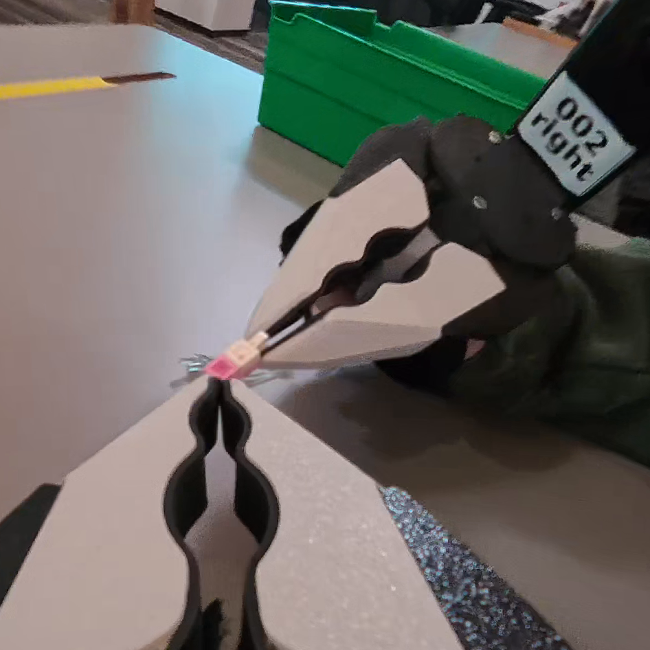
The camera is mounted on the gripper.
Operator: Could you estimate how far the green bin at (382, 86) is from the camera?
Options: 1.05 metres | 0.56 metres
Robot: 0.56 metres
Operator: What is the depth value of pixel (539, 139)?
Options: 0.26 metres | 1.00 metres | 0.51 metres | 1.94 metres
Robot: 0.26 metres
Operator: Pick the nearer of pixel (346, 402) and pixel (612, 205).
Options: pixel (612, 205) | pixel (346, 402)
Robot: pixel (346, 402)
